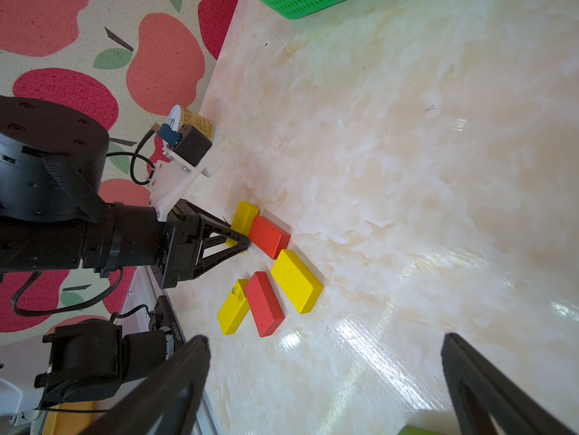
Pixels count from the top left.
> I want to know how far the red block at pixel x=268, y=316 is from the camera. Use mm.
266
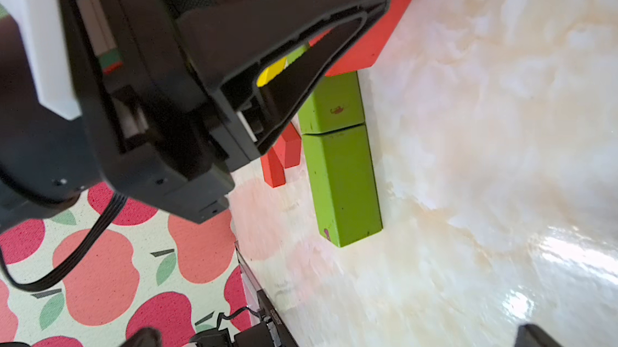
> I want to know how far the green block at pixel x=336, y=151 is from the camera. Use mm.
203
